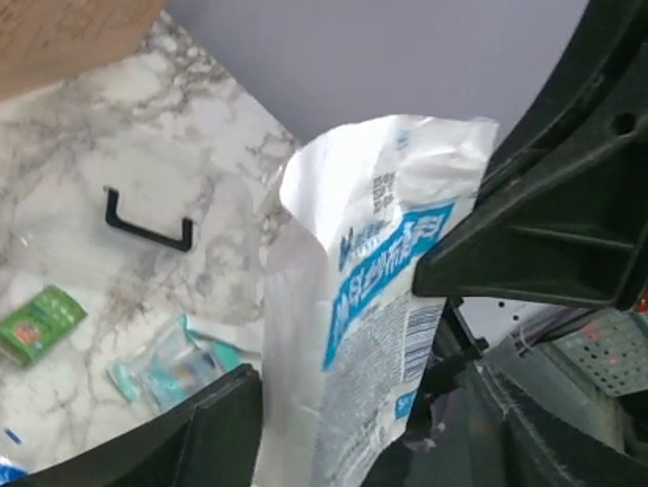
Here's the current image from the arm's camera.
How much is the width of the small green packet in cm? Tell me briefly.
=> The real-world width of the small green packet is close to 3.3 cm.
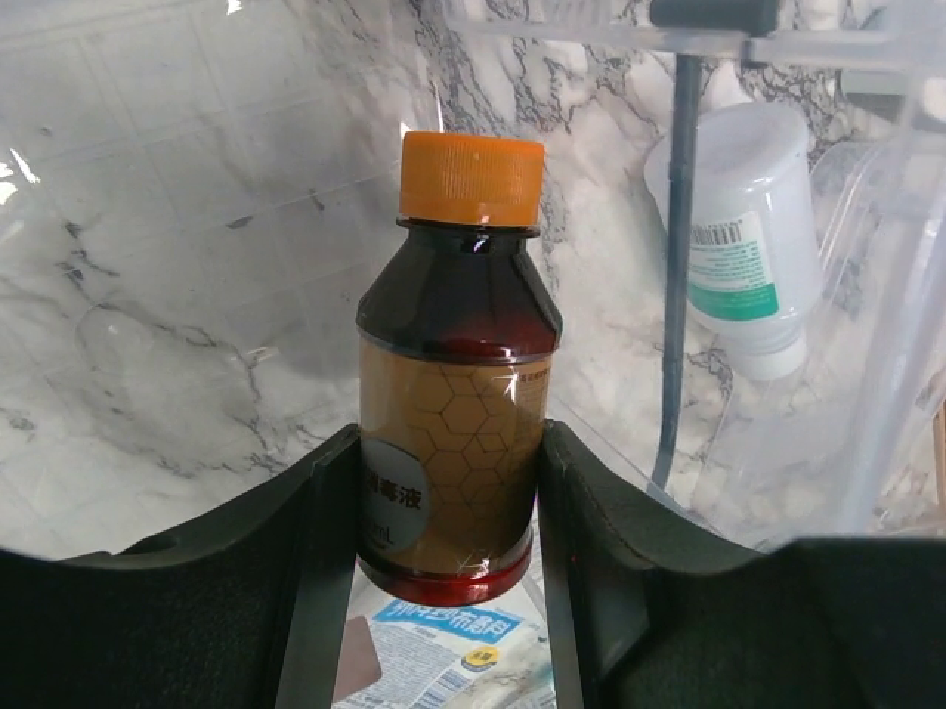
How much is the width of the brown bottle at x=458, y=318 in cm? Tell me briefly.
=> The real-world width of the brown bottle at x=458, y=318 is close to 3.8 cm.
